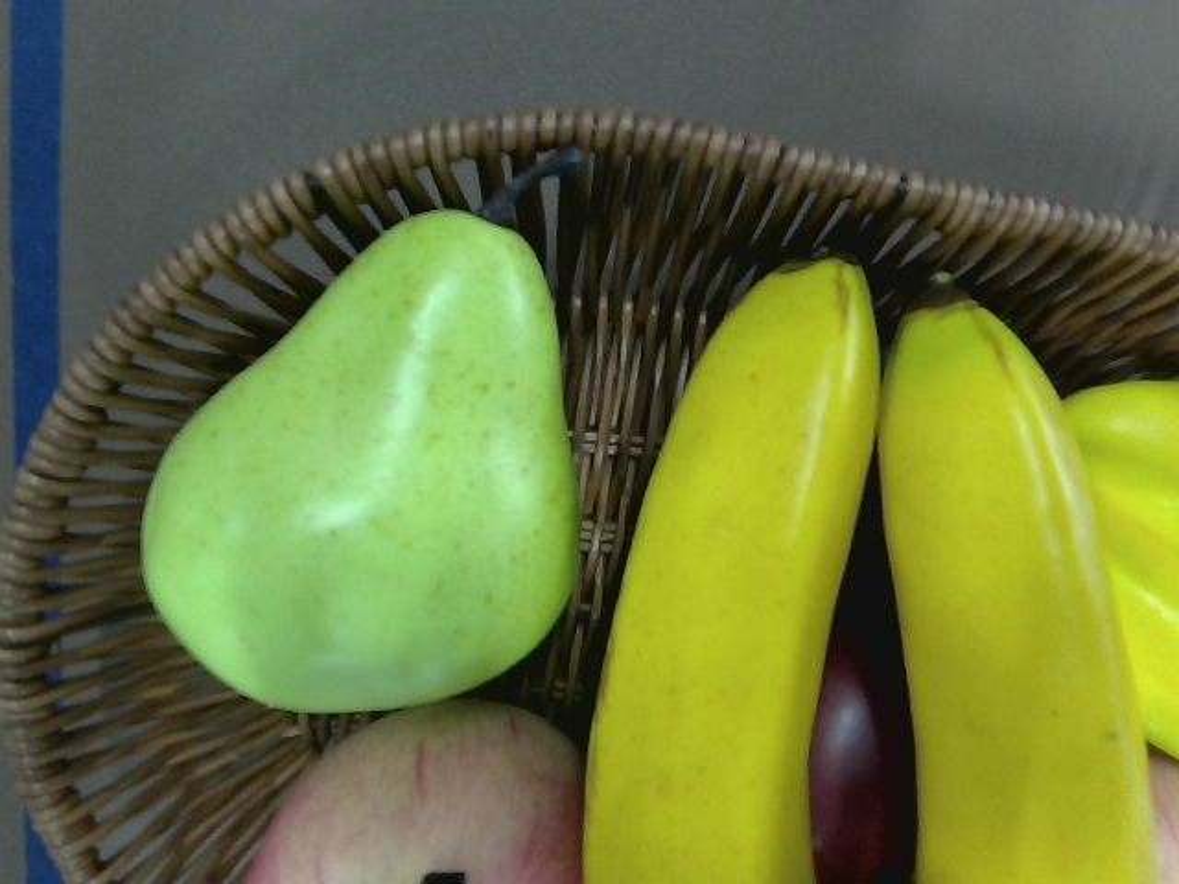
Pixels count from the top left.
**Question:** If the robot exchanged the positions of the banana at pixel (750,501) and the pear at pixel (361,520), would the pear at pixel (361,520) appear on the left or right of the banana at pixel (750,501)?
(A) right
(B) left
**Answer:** A

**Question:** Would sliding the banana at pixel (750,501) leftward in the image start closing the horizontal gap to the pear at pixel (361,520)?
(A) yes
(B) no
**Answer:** A

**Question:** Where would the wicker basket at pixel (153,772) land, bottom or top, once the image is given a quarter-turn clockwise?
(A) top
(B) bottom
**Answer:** A

